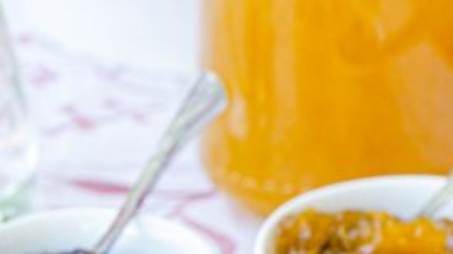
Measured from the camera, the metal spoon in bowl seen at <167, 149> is 0.880 metres away.
